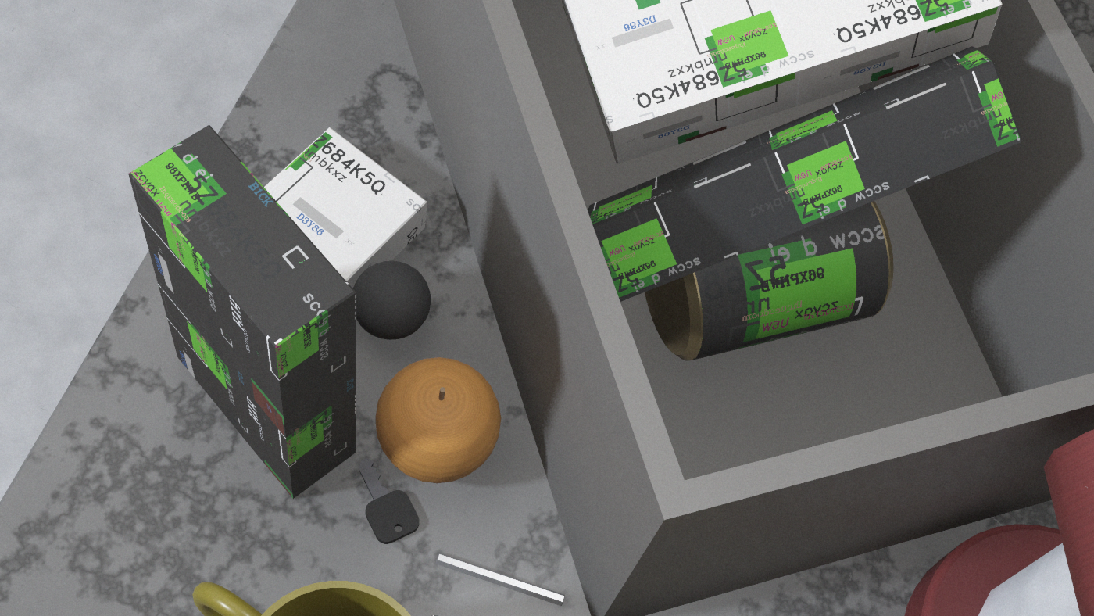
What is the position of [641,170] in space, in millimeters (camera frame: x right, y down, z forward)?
(52, -76, 796)

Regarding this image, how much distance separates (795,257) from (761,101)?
0.092m

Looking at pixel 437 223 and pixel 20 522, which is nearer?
pixel 20 522

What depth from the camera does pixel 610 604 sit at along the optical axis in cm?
64.2

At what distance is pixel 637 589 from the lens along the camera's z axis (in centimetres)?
62.8

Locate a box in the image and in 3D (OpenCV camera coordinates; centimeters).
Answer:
(252,308), at (-11.1, 0.0, 54.1)

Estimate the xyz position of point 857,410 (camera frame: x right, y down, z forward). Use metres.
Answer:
(0.161, 0.053, 0.747)

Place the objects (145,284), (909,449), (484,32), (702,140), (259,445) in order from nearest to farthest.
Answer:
(909,449)
(484,32)
(259,445)
(145,284)
(702,140)

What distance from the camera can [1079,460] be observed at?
553 millimetres

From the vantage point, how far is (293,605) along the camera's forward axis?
1.973 feet

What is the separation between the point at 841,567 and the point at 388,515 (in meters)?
0.225

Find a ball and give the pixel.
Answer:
[391, 300]

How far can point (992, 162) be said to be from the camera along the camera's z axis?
2.366ft

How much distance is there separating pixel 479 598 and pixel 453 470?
64 millimetres

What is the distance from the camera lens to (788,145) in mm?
632

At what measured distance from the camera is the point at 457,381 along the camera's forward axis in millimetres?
673

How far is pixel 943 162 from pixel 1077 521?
0.165 m

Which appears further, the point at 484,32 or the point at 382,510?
the point at 382,510

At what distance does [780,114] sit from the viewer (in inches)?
32.44
